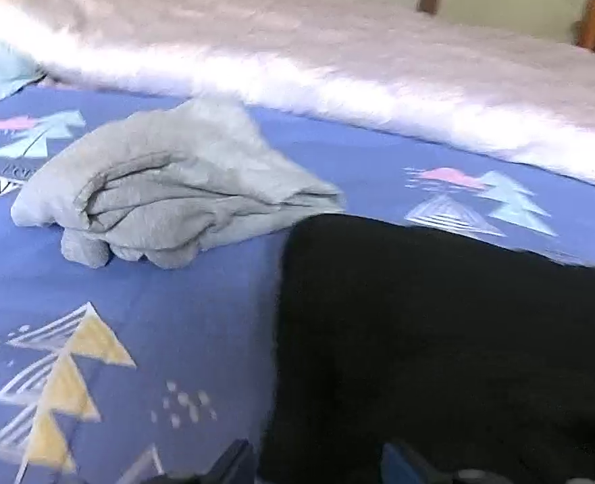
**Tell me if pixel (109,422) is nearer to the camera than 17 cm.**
no

